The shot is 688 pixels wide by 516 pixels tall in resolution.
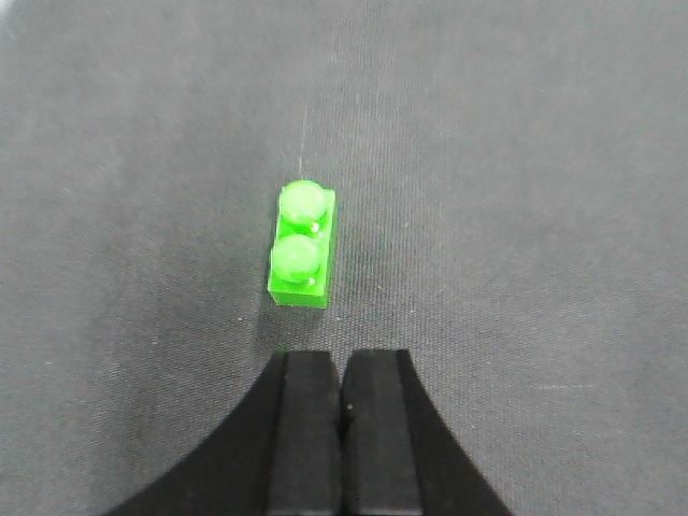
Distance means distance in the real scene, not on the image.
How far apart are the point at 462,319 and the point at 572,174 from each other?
11.7 centimetres

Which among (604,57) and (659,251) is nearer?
(659,251)

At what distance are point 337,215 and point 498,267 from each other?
105 mm

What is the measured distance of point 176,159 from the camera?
0.36m

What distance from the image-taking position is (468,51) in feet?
1.21

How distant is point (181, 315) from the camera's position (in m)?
0.32

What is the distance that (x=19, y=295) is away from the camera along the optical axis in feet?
1.09

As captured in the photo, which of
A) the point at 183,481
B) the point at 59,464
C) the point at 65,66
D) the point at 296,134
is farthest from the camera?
the point at 65,66

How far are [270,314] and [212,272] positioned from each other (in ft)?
0.15

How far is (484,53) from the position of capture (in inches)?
14.51

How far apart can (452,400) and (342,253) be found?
0.11 metres

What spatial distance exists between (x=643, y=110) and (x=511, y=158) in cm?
9.4

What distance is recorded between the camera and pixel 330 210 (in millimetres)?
309

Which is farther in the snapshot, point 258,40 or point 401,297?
point 258,40

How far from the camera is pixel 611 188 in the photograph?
33.1 centimetres

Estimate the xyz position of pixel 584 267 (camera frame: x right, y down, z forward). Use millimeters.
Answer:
(151, 20, 320)

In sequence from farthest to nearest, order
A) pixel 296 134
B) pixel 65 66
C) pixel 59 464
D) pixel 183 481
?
pixel 65 66, pixel 296 134, pixel 59 464, pixel 183 481

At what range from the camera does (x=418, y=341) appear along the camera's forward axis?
1.027 feet

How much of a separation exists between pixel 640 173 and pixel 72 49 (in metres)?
0.40

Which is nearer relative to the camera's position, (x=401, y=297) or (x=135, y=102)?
(x=401, y=297)

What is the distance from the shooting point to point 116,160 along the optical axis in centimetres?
36.1

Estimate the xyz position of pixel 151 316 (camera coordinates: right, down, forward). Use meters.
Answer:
(-0.110, 0.050, 0.324)

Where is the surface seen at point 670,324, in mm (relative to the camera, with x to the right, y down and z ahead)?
(194, 52, 306)
